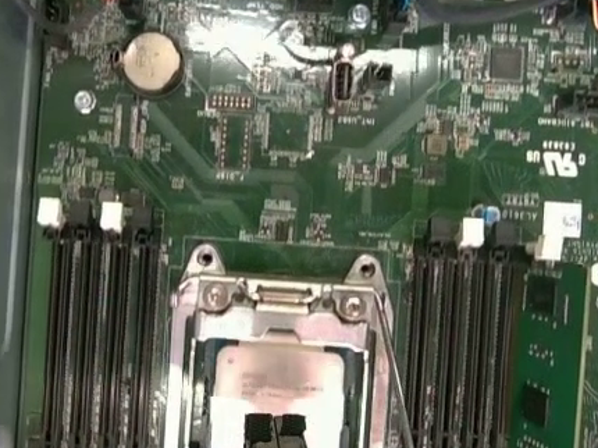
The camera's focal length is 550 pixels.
Quick sanity check: the cpu cover at pixel (277, 297) more than 10 cm out from the camera? (yes/no) Yes.
Is the green motherboard at pixel (291, 163) in excess of 9 cm from the lens? (yes/no) Yes.
Can you measure the cpu cover at pixel (277, 297) to the green motherboard at pixel (291, 163)? Give it in centimeters. About 4.6 cm.
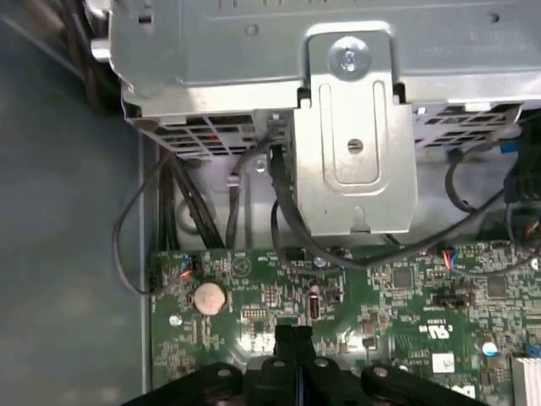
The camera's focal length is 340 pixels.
Quick sanity check: the green motherboard at pixel (380, 296) more than 10 cm out from the camera? (yes/no) Yes.
Is point (120, 336) in excess of 40 cm from the lens? (yes/no) No.
Can you measure point (120, 289) to the green motherboard at pixel (380, 296)? Give it in centimeters. About 15.5 cm.
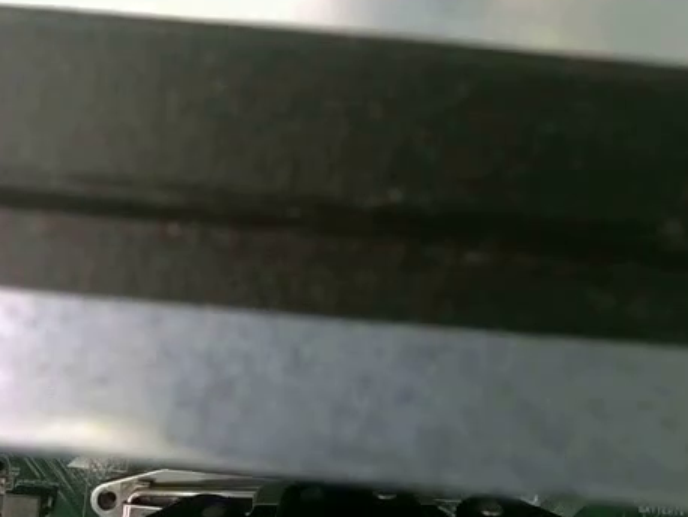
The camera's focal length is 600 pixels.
Quick sanity check: point (268, 5) more than 50 cm out from the camera? (yes/no) No.
Is point (684, 27) in excess of 40 cm from the lens? (yes/no) No.
Can you measure point (268, 5) to point (389, 498)? Give it in centimeters. About 16.5 cm.
